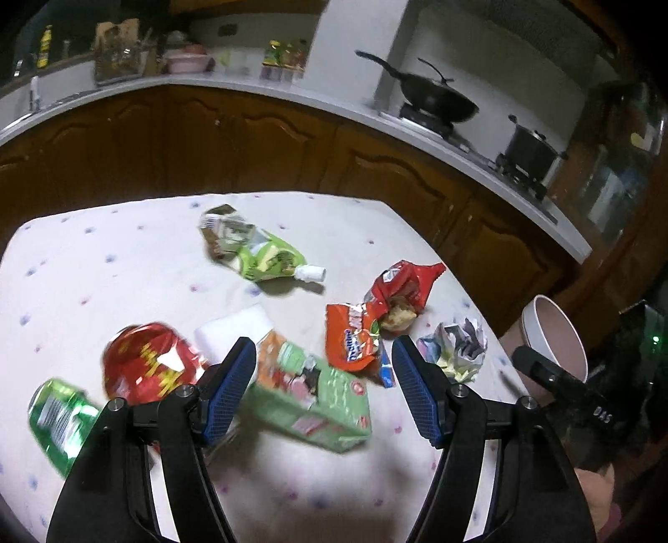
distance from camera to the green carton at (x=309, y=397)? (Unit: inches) That's 5.5 inches.
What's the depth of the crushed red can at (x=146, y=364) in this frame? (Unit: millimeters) Somewhere near 129 millimeters.
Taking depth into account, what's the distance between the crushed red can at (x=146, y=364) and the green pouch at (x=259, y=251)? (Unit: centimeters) About 15.0 centimeters, straight-line.
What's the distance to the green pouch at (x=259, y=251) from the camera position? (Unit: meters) Around 0.247 meters.
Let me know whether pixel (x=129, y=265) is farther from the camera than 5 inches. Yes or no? yes
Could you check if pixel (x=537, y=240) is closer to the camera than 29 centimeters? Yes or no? no
